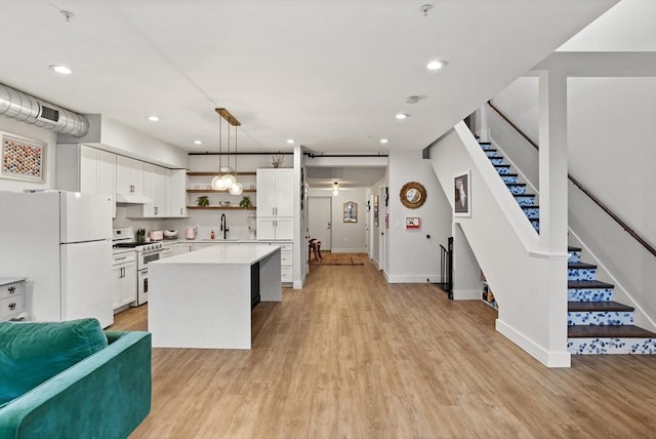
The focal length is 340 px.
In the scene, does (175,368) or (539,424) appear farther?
(175,368)

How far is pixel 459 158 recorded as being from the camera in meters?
5.04

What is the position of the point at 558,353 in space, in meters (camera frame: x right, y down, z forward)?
(2.03, 1.18, 2.99)

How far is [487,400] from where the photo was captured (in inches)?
95.8

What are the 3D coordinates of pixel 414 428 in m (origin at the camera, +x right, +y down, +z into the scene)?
(0.54, 1.30, 2.12)

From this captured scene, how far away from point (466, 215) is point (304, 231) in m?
3.49

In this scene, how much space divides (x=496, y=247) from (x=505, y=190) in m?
0.67

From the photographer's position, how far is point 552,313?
3.01m

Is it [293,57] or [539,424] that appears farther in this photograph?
[293,57]

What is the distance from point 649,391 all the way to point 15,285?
5.56m

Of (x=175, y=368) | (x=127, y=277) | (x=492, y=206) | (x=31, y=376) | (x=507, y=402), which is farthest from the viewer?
(x=127, y=277)

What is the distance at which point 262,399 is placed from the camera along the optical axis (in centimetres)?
246

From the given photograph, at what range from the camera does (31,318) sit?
3.41 metres

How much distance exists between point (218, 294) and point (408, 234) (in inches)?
165

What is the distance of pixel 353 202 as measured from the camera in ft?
41.6

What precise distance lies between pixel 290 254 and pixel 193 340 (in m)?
2.93

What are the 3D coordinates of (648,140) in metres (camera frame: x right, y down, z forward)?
(3.27, -0.81, 3.47)

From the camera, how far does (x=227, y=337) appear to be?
3475mm

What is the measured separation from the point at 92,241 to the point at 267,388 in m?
2.76

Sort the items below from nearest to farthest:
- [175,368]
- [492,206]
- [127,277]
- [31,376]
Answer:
[31,376] → [175,368] → [492,206] → [127,277]

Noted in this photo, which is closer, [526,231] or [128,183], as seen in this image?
[526,231]

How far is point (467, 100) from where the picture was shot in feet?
12.2

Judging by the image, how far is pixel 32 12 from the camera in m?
2.15
